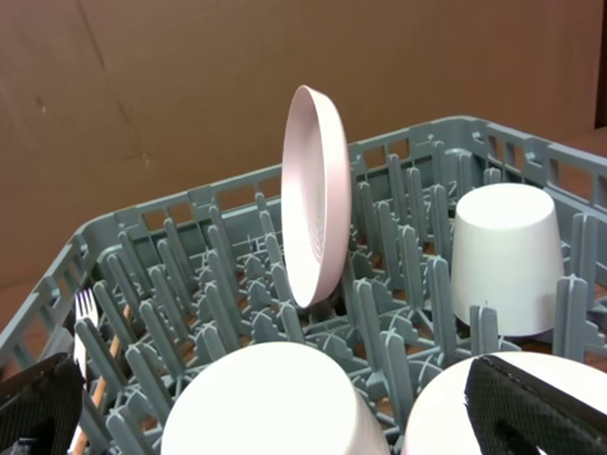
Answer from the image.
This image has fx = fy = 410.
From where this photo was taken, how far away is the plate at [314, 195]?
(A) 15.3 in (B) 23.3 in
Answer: A
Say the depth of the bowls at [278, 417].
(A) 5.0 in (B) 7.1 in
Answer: B
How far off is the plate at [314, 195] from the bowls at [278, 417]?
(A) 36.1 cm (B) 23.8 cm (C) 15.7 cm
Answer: B
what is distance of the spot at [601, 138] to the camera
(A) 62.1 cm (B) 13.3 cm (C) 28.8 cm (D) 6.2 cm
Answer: A
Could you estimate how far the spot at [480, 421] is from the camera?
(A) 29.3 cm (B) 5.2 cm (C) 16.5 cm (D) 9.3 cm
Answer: D
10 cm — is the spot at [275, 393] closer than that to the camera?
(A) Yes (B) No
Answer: B
